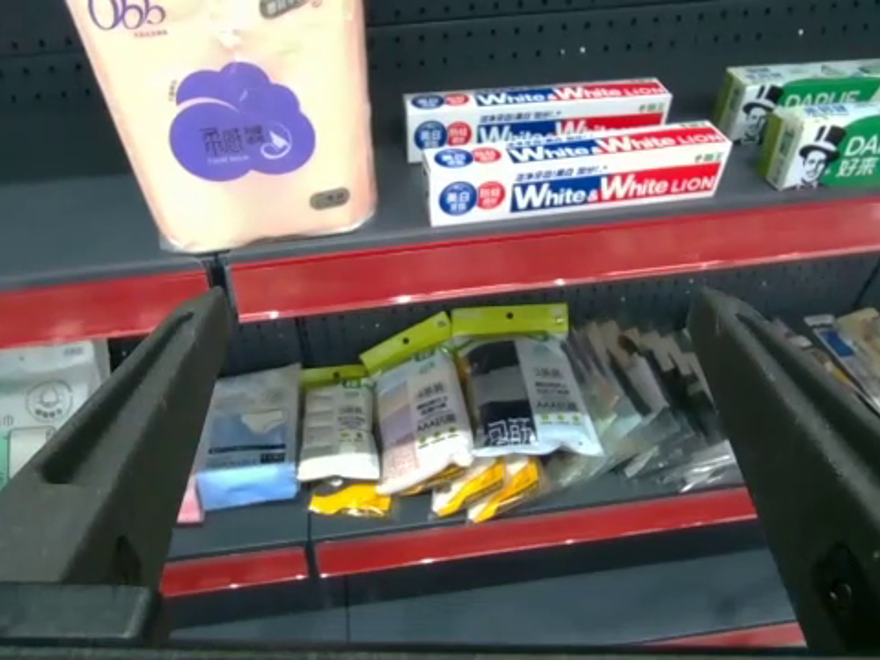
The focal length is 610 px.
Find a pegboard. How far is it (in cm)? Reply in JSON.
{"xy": [807, 286], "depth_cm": 91.4}
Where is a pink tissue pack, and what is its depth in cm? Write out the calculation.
Pixel: (230, 74)
Edge pixels: (117, 127), (370, 109)
Span in the image = √((370 − 117)² + (127 − 109)²) = 254 px
True span ≈ 15.1 cm
Depth = focal length × true span ÷ span in the image = 610 × 15.1 ÷ 254 = 36.3 cm
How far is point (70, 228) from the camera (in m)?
0.45
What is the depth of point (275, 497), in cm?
73.0
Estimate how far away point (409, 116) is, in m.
0.46
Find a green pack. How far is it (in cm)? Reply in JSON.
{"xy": [840, 145], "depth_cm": 42.5}
